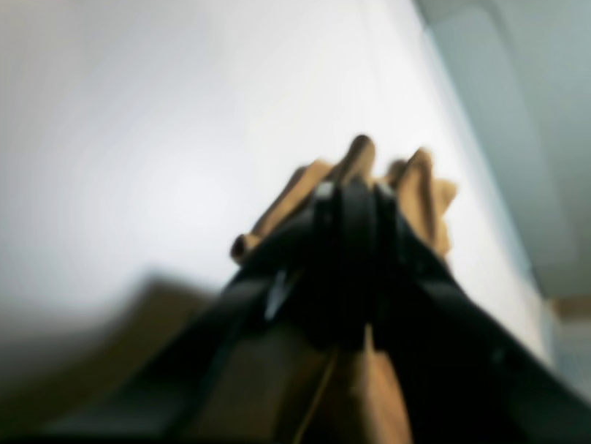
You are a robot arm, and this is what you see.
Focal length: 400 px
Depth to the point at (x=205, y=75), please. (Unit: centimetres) Around 28.7cm
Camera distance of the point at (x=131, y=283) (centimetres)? Around 21.2cm
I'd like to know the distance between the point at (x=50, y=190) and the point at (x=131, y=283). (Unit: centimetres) Around 5.6cm
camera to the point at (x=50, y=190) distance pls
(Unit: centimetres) Around 19.9cm
